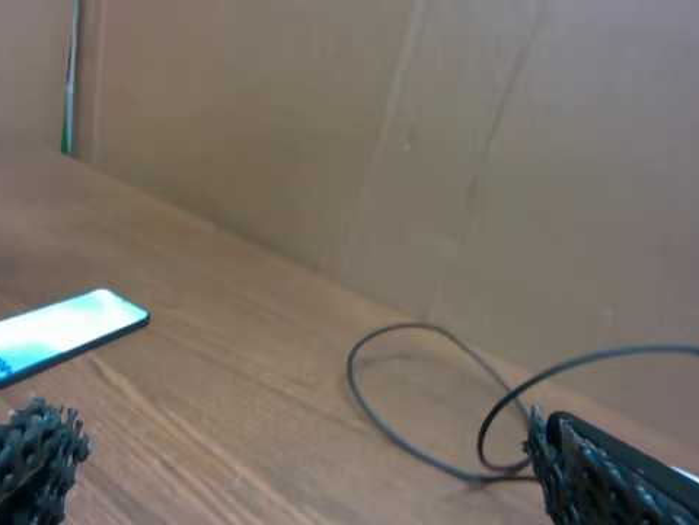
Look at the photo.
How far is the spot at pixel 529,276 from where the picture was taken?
0.599 m.
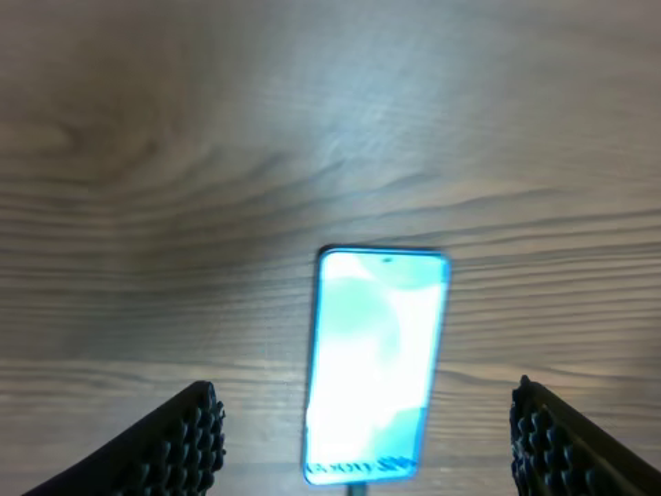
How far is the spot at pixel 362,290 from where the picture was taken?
0.248 m.
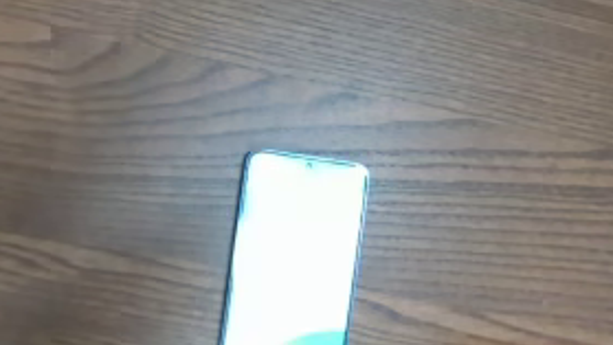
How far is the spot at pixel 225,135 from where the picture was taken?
0.429 m.
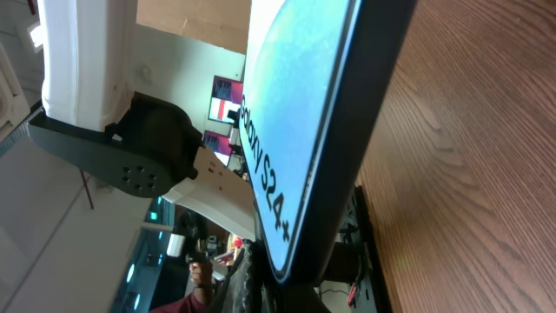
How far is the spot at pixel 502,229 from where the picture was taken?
0.274 m.
